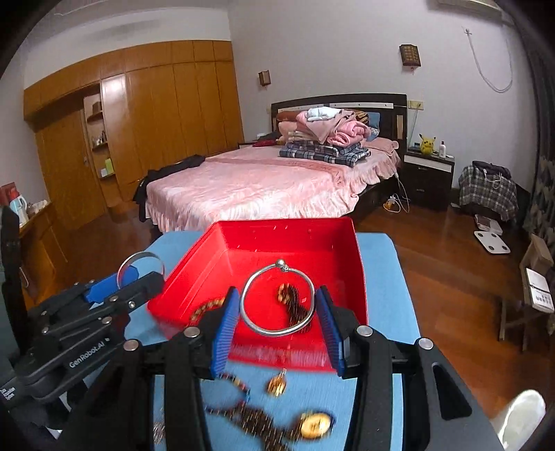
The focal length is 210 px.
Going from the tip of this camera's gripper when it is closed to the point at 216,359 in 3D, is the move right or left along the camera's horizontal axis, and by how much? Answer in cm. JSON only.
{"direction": "left", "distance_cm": 2.4}

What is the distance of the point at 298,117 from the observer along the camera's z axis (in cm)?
127.9

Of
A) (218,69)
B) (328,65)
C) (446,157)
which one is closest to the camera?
(446,157)

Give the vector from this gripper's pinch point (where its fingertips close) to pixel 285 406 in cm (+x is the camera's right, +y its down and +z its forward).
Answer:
(0.7, 13.2, 3.3)

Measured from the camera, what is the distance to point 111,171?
2.240 metres

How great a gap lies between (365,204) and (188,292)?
138.9 cm

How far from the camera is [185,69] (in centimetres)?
232.9

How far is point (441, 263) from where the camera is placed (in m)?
0.975

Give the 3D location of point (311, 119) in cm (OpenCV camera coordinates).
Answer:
(21.7, -75.4, 121.5)

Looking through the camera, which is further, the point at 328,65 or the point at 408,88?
the point at 328,65

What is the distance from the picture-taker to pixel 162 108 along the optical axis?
2.392 metres

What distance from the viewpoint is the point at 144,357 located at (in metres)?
0.061

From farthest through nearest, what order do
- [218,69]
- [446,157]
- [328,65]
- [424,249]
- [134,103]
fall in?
1. [218,69]
2. [134,103]
3. [328,65]
4. [446,157]
5. [424,249]

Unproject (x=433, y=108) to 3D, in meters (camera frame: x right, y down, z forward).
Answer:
(1.506, -1.237, 1.356)

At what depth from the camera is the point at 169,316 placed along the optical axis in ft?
0.807

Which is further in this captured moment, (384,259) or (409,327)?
(384,259)

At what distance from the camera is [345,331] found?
0.259 ft

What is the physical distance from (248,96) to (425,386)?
12.720 ft

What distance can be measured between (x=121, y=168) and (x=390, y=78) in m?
3.492

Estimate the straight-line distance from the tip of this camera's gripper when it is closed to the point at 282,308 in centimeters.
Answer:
16.3

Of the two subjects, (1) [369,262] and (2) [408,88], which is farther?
(2) [408,88]

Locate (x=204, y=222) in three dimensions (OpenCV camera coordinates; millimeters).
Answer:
(-266, -52, 745)

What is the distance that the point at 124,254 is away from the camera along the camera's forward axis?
5.201ft

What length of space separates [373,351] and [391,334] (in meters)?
0.201

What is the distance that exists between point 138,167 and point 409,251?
329.1cm

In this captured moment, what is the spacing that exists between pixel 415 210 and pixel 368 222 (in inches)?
21.01

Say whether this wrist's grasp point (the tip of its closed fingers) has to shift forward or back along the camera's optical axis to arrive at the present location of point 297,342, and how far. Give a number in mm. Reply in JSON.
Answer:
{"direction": "forward", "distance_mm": 36}
